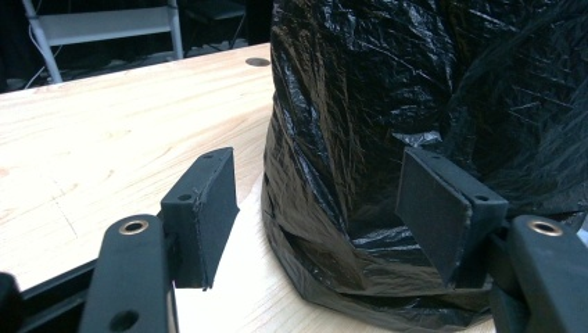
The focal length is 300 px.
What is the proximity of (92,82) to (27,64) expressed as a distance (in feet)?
5.905

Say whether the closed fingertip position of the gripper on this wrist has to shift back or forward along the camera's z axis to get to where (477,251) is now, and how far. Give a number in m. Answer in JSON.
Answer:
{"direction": "back", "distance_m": 0.038}

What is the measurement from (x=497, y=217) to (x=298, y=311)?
0.174 metres

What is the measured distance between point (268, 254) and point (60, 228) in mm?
173

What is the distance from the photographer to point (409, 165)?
0.099m

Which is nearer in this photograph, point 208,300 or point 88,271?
point 88,271

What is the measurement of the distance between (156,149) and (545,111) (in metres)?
0.340

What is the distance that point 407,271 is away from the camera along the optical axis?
0.537 ft

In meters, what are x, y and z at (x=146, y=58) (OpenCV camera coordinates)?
(-1.068, -0.780, 2.166)

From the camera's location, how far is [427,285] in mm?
171

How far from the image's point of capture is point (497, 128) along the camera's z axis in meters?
0.120

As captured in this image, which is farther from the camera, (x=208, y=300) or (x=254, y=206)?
(x=254, y=206)

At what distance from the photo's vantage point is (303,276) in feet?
0.679

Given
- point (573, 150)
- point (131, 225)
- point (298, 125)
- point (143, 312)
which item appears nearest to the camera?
point (143, 312)

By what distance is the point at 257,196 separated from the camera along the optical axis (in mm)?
300

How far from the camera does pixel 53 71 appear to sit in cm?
164.0

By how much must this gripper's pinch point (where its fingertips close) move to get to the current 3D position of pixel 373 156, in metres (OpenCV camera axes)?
(0.027, -0.007, 0.026)

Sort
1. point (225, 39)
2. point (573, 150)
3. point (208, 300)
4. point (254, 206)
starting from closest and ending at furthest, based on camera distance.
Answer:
point (573, 150) → point (208, 300) → point (254, 206) → point (225, 39)

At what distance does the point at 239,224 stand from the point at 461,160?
0.193 meters

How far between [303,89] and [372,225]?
0.279 ft

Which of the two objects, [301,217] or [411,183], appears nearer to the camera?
[411,183]

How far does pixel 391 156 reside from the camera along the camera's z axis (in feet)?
0.441

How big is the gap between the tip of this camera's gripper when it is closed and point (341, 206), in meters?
0.053

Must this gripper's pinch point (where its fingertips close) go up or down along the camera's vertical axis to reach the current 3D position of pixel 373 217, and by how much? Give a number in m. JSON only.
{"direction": "down", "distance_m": 0.023}

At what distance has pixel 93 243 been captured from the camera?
0.780 feet

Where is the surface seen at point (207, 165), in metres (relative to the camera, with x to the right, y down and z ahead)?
(-0.027, 0.000, 0.093)

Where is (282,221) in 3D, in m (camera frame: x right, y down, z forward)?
(-0.008, 0.039, 0.215)
